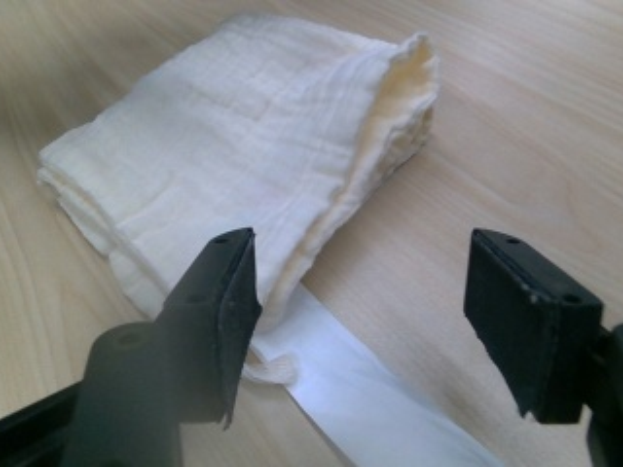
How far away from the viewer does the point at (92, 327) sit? 6.6in
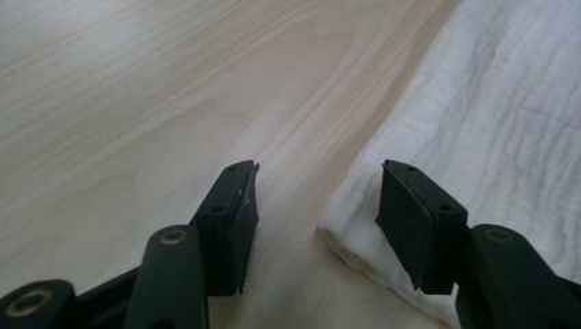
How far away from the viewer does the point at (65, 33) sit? 5.3in
